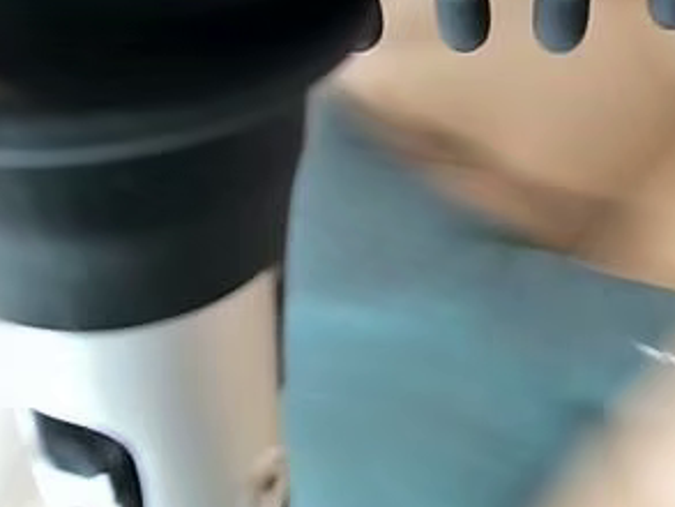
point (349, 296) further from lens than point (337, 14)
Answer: yep
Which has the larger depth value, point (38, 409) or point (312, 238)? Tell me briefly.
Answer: Point (312, 238).
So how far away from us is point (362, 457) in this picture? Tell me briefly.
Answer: Somewhere near 510 mm.
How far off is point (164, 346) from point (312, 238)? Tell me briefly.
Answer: I get 518 mm.
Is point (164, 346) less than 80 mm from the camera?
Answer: yep
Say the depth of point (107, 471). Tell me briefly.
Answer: Around 73 mm.
